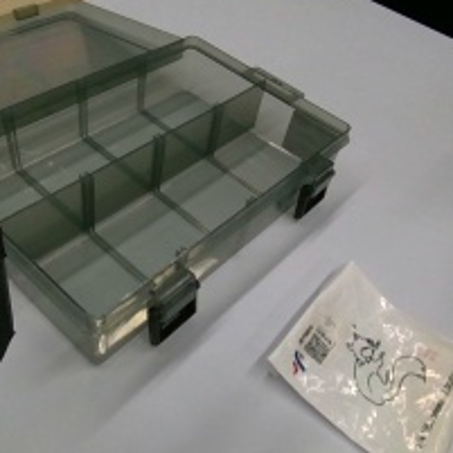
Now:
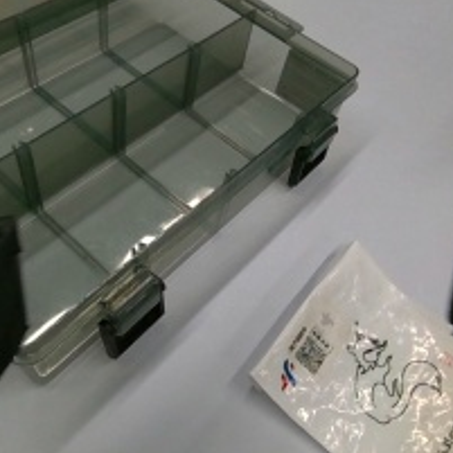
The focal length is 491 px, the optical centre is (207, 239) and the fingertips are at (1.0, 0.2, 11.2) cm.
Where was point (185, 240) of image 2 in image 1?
[215, 251]
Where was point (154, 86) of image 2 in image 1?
[182, 139]
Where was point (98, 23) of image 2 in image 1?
[137, 88]
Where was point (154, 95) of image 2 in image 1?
[182, 146]
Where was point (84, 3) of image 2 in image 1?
[129, 72]
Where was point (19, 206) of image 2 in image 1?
[74, 228]
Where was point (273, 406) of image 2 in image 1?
[288, 388]
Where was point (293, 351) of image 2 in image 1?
[302, 344]
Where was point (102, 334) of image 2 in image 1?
[149, 321]
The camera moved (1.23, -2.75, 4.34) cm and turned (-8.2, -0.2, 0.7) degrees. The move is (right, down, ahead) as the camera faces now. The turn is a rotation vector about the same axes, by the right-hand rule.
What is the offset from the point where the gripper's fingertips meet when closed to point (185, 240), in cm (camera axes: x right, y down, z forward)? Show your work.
In image 1: (215, 251)
Lens distortion: small
Without the rotation = (215, 251) rotated by (8.2, 0.2, -0.7) degrees = (216, 180)
Parallax in y = 180 - 240 = -60 px
Pixels from centre = 180 - 239 = -59 px
Depth = (focal length * move down - pixels from centre * move ahead) / parallax = (491 * (-2.75) - (-59) * 4.34) / (-60) = (-1350.25 - (-256.06)) / (-60) = -1094.19 / (-60) = 18.2 cm
Right of the camera = (x - centre x) * depth / focal length = (185 - 207) * 18.2 / 491 = -0.8 cm
Down from the camera = (y - centre y) * depth / focal length = (240 - 239) * 18.2 / 491 = 0.0 cm
Offset = (right, down, depth) - fingertips = (-0.8, 0.0, 18.2) - (1.0, 0.2, 11.2) = (-1.8, -0.2, 7.0) cm
Between the fingers? no
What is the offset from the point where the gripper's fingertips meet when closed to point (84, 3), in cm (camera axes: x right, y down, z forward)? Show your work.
In image 1: (129, 72)
Lens distortion: small
Without the rotation = (129, 72) rotated by (8.2, 0.2, -0.7) degrees = (123, -10)
Parallax in x = 123 - 84 = 39 px
Pixels from centre = 123 - 207 = -84 px
Depth = (focal length * move right - pixels from centre * move ahead) / parallax = (491 * 1.23 - (-84) * 4.34) / 39 = (603.93 - (-364.56)) / 39 = 968.49 / 39 = 24.8 cm
Right of the camera = (x - centre x) * depth / focal length = (84 - 207) * 24.8 / 491 = -6.2 cm
Down from the camera = (y - centre y) * depth / focal length = (3 - 239) * 24.8 / 491 = -11.9 cm
Offset = (right, down, depth) - fingertips = (-6.2, -11.9, 24.8) - (1.0, 0.2, 11.2) = (-7.2, -12.1, 13.6) cm
Between the fingers? no
